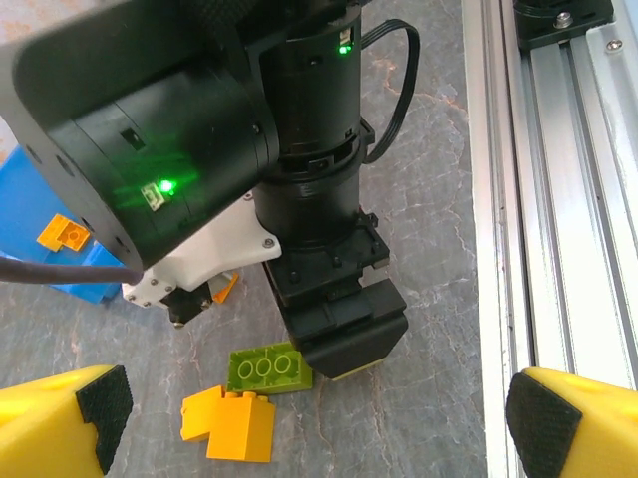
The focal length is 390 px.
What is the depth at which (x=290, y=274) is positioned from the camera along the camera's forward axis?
191 mm

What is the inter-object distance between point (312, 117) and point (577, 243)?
20.7 centimetres

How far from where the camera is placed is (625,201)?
0.253m

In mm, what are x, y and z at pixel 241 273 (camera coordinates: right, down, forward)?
(-70, 32, 377)

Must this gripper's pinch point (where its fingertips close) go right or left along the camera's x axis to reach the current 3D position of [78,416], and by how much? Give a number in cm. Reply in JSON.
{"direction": "left", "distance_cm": 4.6}

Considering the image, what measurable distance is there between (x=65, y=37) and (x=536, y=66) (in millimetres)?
370

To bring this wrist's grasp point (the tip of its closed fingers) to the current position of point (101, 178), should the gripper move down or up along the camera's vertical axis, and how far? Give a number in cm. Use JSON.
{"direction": "up", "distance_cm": 5.0}

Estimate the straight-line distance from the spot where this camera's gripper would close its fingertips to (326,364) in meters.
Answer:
0.122

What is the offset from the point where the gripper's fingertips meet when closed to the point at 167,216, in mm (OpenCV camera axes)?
(-43, -41, 19)

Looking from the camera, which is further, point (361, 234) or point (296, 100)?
point (361, 234)

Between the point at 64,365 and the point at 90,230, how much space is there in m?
0.384

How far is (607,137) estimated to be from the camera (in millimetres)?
279

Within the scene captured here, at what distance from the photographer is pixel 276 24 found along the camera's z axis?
0.408 ft

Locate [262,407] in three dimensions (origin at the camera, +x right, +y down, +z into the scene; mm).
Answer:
(-37, 120, 278)

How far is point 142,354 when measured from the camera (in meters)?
0.383

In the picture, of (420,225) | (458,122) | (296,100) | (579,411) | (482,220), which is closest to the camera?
(579,411)

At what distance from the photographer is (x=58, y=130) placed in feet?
0.306

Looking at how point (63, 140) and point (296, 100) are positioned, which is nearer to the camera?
point (63, 140)

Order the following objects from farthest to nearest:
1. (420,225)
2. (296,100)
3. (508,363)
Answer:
(420,225) > (508,363) > (296,100)

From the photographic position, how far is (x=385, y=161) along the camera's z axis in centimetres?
36.4

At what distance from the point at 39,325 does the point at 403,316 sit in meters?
0.490

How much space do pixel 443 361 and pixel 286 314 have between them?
0.121m

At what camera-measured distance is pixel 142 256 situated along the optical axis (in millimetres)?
113

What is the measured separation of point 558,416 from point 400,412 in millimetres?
192

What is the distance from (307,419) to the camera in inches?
10.89

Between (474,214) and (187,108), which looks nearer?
(187,108)

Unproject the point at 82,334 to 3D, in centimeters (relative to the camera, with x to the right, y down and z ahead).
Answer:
(-26.4, 10.7, 44.3)
